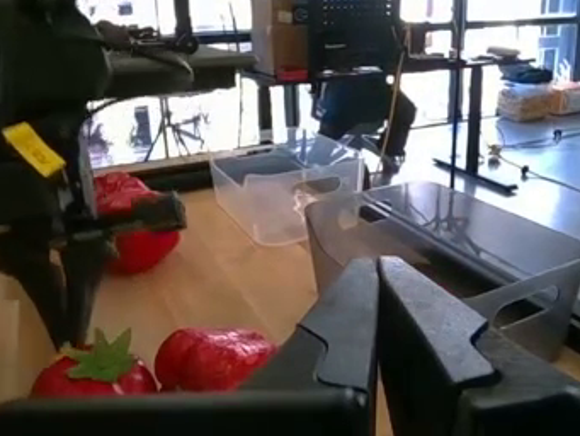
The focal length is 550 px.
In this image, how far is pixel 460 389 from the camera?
0.061 m

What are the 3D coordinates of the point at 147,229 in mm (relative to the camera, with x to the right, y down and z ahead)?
(-100, 7, 401)

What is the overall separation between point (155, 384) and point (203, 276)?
8.64 inches

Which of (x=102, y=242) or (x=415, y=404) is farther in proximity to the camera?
(x=102, y=242)

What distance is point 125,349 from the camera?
1.043 feet

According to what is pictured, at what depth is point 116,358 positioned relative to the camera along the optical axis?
0.314 meters

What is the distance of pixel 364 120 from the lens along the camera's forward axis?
3.051 metres

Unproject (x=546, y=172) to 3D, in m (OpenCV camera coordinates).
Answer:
(1.646, -0.287, 3.425)

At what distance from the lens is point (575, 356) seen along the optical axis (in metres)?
0.383

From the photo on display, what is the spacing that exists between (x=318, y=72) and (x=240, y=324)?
180.8 cm

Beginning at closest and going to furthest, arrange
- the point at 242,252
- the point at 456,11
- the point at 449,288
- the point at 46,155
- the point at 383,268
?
the point at 383,268, the point at 46,155, the point at 449,288, the point at 242,252, the point at 456,11

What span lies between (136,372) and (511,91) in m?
4.806

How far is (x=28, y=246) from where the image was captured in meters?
0.386

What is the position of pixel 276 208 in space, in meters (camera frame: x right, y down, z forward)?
(-0.013, -0.010, 0.584)

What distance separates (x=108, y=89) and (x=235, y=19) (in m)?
3.056

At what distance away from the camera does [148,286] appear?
1.723 feet

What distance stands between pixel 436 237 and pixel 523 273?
100mm

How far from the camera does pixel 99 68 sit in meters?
0.354

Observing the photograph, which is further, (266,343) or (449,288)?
(449,288)

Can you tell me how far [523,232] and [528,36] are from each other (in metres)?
4.531

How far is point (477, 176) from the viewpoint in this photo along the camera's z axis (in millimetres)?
3435

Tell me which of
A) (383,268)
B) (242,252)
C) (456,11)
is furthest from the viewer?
(456,11)

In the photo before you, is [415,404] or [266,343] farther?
[266,343]
